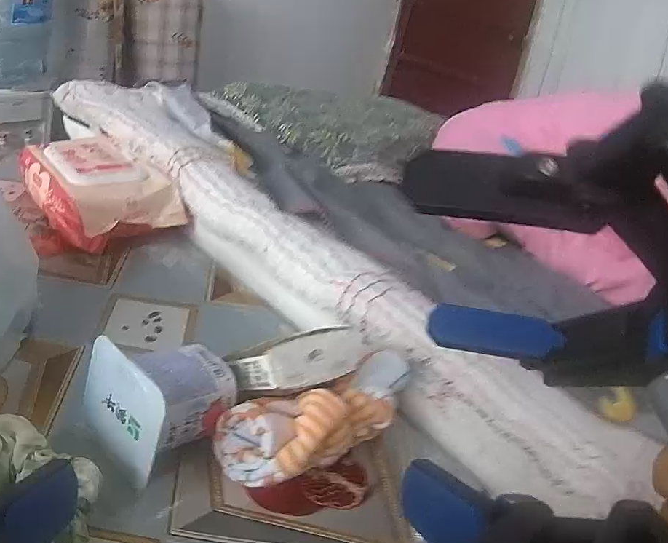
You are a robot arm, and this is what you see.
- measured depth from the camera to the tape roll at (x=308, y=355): 11 inches
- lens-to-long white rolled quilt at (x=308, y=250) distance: 17 inches
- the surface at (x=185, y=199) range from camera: 19 inches
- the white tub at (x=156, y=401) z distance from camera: 9 inches
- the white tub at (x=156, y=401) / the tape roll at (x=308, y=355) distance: 3 inches
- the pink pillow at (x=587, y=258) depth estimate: 25 inches
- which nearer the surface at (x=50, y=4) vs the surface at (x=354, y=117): The surface at (x=354, y=117)
